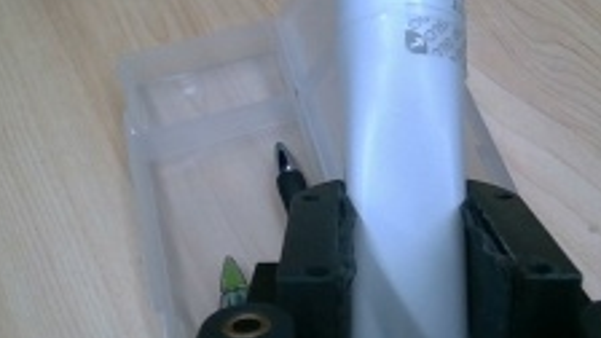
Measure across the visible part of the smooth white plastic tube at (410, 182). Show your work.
Actual size ~ 1.9 cm
Endpoints: (348, 182), (464, 182)
Size in the image = 464 - 348 = 116 px
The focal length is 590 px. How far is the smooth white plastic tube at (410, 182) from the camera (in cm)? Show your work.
Depth = focal length * actual size / size in the image = 590 * 1.9 / 116 = 9.7 cm
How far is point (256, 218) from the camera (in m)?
0.238
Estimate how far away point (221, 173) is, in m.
0.248
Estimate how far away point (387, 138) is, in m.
0.095
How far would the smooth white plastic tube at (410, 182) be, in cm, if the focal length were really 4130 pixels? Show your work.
Depth = focal length * actual size / size in the image = 4130 * 1.9 / 116 = 67.6 cm
